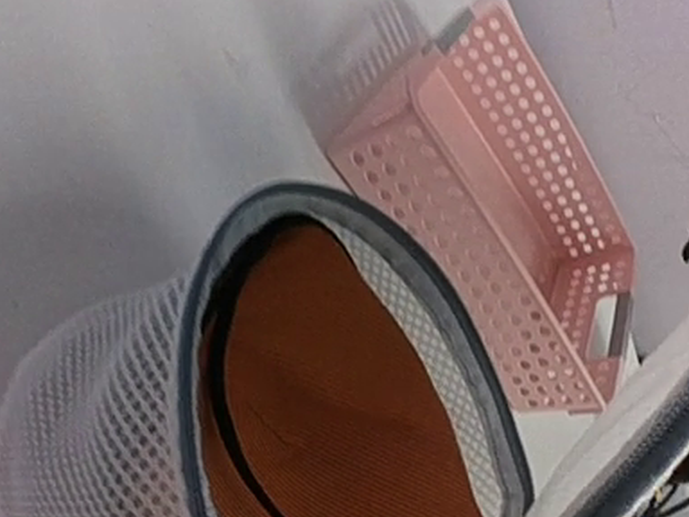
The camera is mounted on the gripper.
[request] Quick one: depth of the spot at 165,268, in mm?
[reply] 291 mm
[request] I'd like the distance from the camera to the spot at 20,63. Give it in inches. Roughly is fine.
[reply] 10 in
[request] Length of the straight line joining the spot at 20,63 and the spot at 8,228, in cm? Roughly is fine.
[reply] 8 cm
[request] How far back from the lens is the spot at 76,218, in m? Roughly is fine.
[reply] 0.26 m
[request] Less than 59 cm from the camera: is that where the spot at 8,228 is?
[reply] yes
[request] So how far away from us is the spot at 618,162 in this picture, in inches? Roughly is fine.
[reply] 28 in
